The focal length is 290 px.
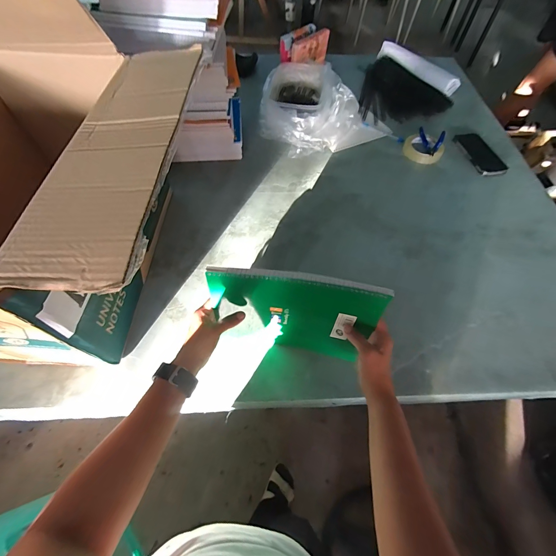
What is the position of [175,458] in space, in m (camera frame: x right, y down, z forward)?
(-0.403, 0.711, 1.132)

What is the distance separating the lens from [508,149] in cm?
81.8

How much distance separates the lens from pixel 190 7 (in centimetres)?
50.2

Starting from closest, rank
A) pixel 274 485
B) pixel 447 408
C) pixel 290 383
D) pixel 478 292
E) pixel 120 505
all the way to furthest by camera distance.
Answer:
1. pixel 120 505
2. pixel 290 383
3. pixel 478 292
4. pixel 274 485
5. pixel 447 408

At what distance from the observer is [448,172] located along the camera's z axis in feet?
2.553

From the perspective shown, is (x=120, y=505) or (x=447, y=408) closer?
(x=120, y=505)

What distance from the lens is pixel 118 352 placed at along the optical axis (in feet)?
1.652

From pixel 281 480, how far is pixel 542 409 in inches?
42.94

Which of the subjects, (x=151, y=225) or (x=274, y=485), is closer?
(x=151, y=225)

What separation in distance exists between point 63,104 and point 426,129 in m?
0.907

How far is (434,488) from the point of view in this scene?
112.3 cm

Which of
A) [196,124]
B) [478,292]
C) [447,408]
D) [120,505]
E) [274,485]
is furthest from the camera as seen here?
[447,408]

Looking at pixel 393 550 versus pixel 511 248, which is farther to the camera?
pixel 511 248

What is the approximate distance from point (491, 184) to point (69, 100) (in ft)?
3.297

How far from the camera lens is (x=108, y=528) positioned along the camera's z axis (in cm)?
28.5

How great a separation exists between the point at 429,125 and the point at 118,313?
3.189 feet

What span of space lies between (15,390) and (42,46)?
0.567 metres

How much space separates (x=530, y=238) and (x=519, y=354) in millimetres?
301

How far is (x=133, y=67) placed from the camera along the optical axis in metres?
0.447

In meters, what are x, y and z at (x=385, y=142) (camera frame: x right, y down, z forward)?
(0.313, -0.394, 0.837)

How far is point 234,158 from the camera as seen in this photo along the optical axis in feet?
2.531

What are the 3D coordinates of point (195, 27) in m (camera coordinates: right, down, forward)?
(-0.145, -0.445, 0.510)

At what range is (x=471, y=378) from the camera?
0.511 m
